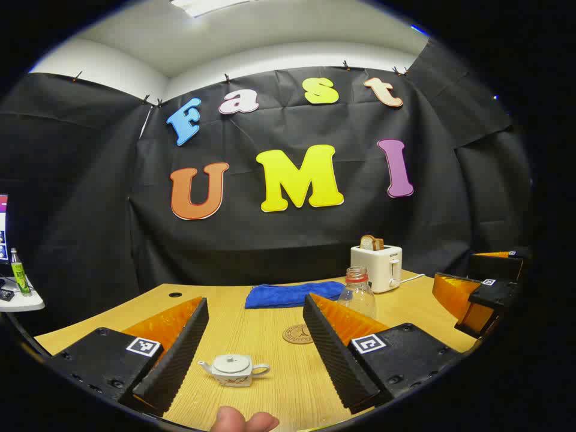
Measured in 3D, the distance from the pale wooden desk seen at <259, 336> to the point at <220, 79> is 56.7 inches.
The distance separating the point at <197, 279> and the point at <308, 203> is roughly 22.4 inches.
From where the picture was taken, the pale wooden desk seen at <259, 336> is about 12.9 inches away.
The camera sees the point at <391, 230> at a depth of 27.3 inches.
